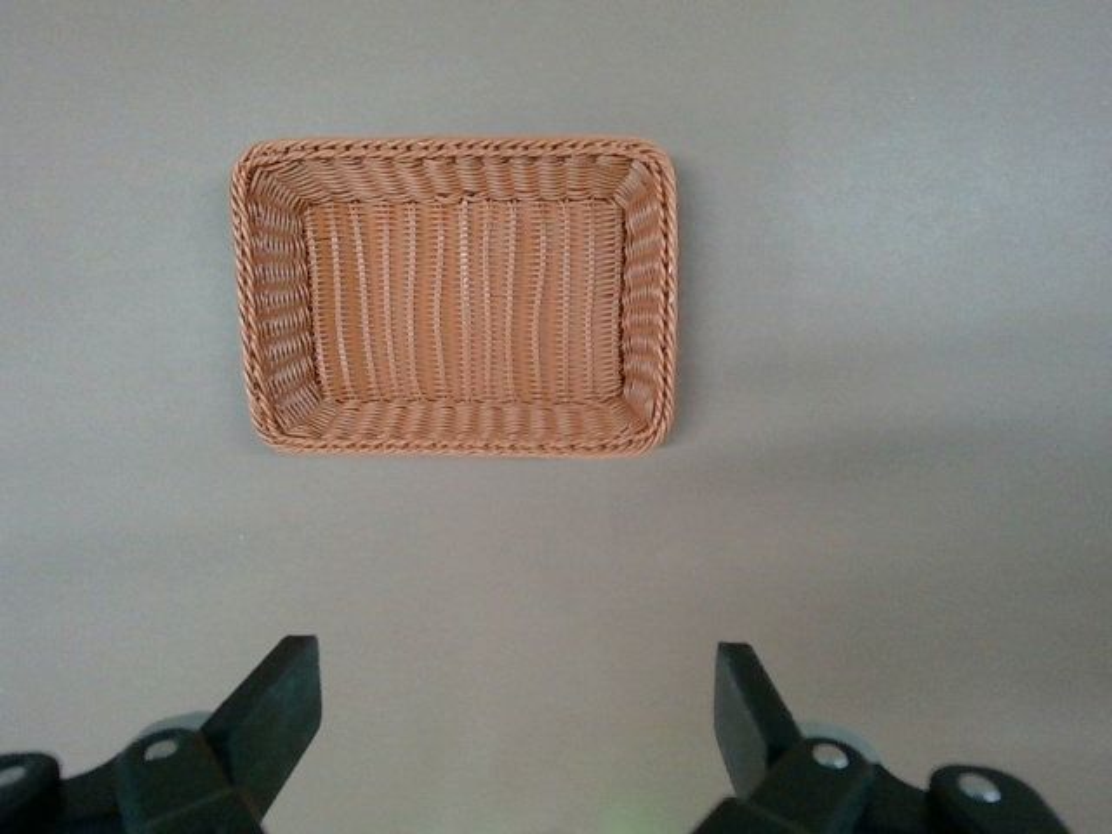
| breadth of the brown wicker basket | 24.4 cm |
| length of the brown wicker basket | 34.5 cm |
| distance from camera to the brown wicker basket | 54.1 cm |
